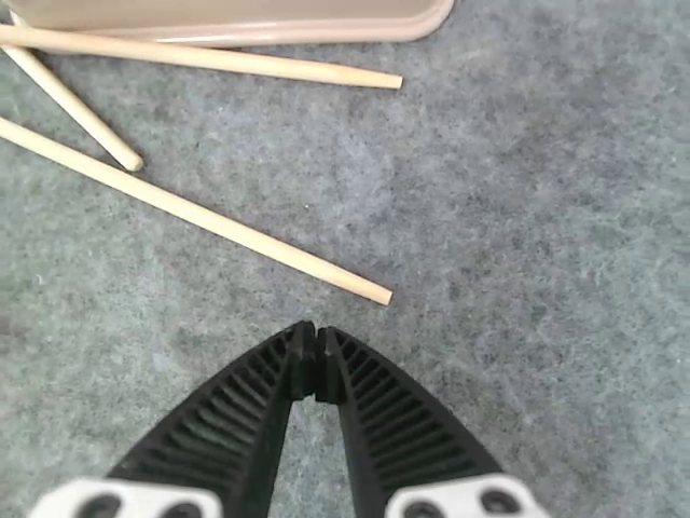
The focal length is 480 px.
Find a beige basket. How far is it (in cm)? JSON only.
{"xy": [202, 22], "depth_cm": 15.0}
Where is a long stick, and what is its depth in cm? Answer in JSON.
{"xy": [23, 37], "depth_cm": 15.1}
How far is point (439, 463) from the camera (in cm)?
8.4
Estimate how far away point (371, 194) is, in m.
0.149
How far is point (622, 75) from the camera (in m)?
0.155
